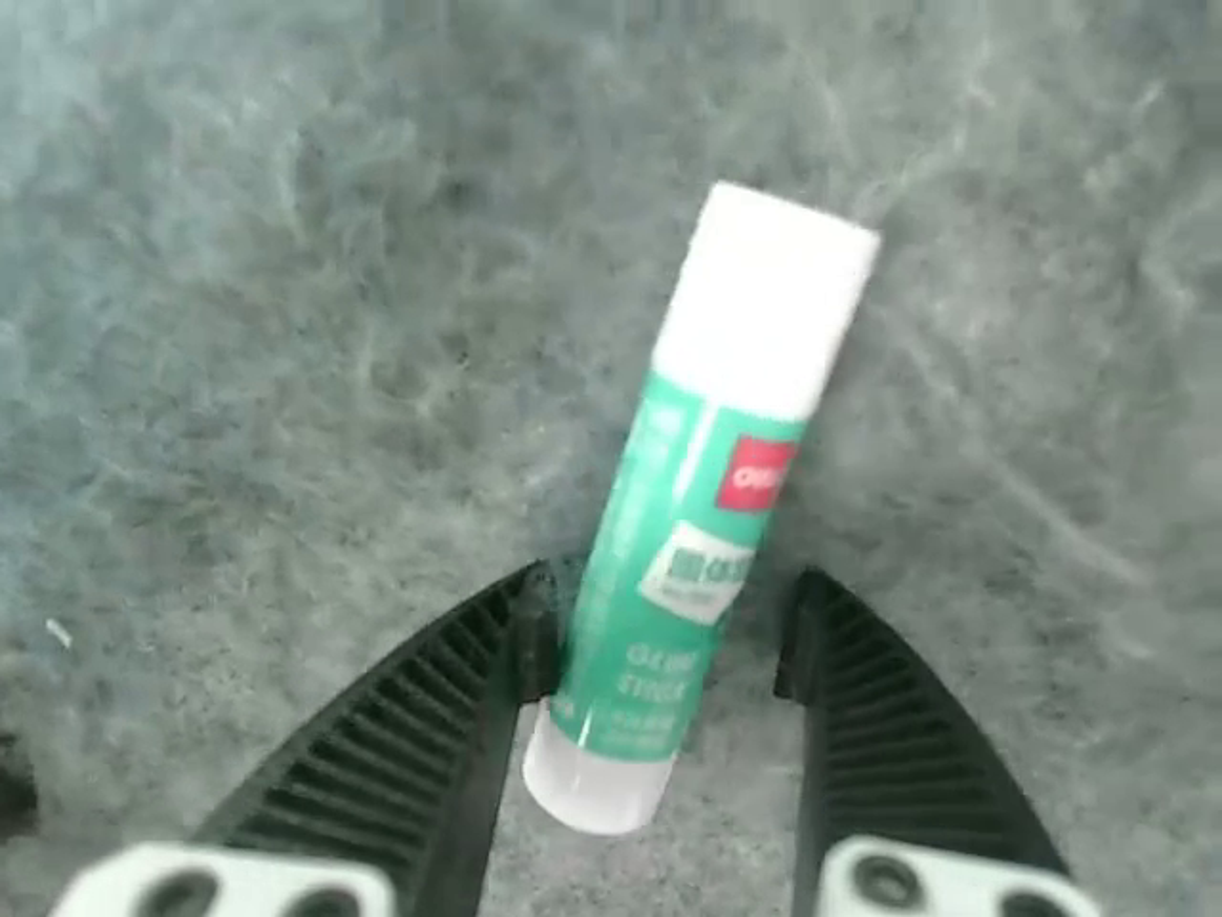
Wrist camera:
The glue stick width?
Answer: About 23 mm.
